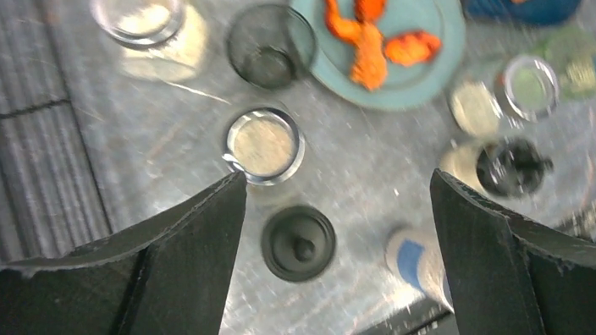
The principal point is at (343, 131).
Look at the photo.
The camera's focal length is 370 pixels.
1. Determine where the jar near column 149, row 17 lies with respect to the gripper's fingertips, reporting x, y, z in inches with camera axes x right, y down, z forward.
-6.3, -4.6, 6.1
